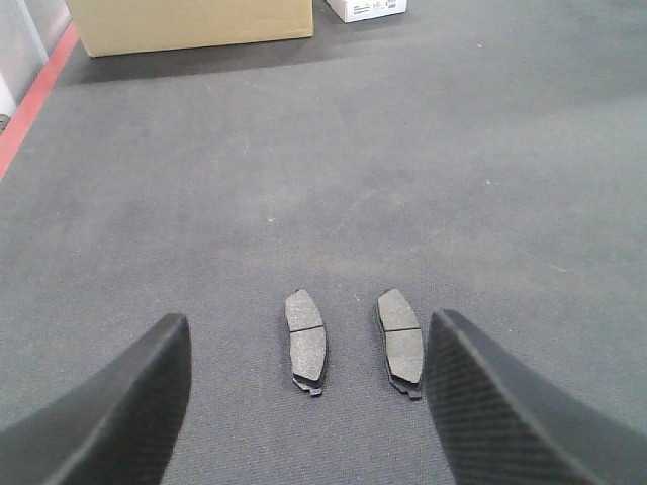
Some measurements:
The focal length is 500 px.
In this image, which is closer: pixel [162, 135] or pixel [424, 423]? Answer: pixel [424, 423]
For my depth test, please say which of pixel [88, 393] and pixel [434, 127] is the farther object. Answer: pixel [434, 127]
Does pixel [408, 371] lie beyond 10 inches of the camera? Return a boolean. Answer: True
